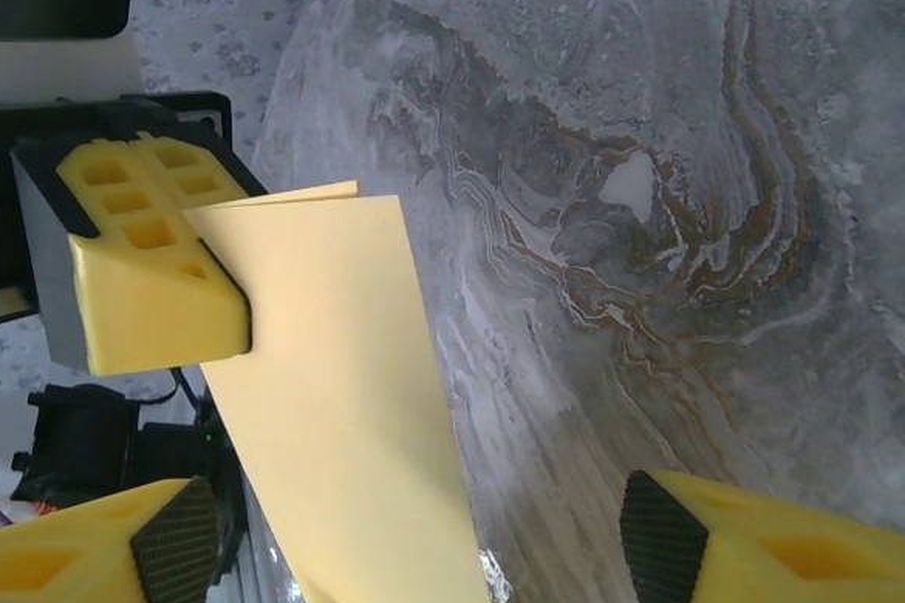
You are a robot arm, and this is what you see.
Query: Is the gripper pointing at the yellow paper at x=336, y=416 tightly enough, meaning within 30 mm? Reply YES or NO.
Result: YES
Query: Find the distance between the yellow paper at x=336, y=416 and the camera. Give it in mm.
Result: I'd estimate 119 mm.
